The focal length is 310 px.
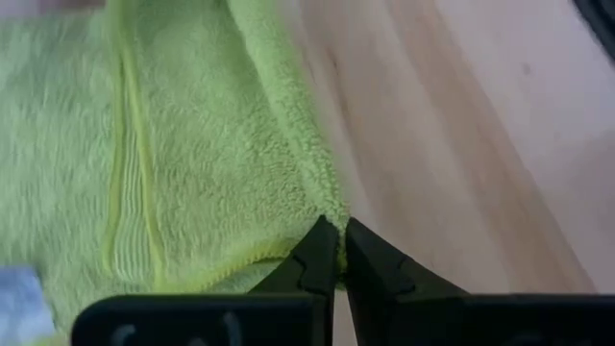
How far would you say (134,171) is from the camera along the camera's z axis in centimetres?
12.0

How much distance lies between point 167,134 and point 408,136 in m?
0.10

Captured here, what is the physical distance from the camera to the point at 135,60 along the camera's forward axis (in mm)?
130

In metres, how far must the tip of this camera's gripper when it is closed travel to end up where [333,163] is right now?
0.03

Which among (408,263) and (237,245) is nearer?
(408,263)

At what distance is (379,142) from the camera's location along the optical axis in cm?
12.5

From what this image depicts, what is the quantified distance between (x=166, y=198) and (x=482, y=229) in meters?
0.12

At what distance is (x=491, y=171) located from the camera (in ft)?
0.41

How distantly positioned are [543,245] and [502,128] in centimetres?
4.9

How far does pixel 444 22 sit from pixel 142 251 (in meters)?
0.16

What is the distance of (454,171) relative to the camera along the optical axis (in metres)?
0.12

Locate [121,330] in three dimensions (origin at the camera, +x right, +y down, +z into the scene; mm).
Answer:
(-22, 18, 36)

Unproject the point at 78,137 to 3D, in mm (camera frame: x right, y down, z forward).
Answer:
(-91, -15, 122)

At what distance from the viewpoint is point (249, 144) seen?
122 mm

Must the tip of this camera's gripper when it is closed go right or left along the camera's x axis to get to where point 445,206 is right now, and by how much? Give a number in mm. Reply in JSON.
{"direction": "right", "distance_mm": 42}

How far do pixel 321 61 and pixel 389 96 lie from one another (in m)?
0.03

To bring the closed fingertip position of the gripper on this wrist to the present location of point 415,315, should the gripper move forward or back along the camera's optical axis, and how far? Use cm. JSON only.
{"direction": "back", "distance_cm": 6.1}

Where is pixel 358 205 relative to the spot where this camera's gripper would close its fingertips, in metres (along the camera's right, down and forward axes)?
(0.008, -0.008, 0.009)

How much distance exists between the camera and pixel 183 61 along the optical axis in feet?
0.43

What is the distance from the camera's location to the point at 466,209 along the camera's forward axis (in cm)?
12.0

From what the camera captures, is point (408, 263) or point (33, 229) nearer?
point (408, 263)

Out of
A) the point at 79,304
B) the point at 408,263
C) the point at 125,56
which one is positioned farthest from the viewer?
the point at 125,56

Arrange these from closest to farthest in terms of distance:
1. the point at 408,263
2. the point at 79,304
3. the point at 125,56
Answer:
the point at 408,263
the point at 79,304
the point at 125,56

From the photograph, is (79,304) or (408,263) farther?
(79,304)

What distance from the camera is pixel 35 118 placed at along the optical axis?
122 mm

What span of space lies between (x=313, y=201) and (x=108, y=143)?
0.08m

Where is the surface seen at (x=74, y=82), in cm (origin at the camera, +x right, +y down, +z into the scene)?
(-9.7, -3.9, 12.6)
